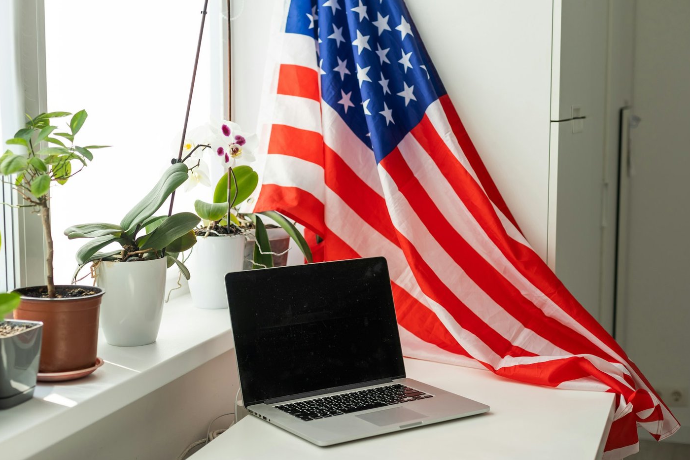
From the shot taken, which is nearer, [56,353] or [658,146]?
[56,353]

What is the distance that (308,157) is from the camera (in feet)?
4.86

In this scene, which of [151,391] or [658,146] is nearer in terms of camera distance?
[151,391]

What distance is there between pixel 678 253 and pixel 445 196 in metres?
1.57

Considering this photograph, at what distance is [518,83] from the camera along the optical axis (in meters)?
1.43

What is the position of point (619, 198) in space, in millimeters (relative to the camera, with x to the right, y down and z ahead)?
(953, -108, 2465)

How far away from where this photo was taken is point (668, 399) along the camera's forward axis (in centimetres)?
270

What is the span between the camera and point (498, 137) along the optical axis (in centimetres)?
146

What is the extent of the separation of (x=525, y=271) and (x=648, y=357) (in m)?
1.59

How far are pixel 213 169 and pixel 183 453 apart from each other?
0.66 meters

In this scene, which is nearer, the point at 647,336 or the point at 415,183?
the point at 415,183

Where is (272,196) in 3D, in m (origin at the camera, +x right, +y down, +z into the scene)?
(-0.15, -0.07, 1.47)

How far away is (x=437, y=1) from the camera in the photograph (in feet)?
4.86

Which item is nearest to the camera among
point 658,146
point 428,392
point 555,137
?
point 428,392

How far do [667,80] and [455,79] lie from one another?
1436 millimetres

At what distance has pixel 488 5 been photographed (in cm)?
144

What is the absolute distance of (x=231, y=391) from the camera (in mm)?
1459

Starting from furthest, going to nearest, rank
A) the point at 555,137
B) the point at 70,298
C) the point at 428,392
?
the point at 555,137 > the point at 428,392 > the point at 70,298

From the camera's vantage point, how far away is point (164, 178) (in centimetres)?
114

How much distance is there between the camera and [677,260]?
8.63 feet

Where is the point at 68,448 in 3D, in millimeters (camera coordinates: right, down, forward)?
(-398, 315, 1008)

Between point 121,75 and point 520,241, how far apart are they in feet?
2.78

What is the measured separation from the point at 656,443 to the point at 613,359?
66.0 inches
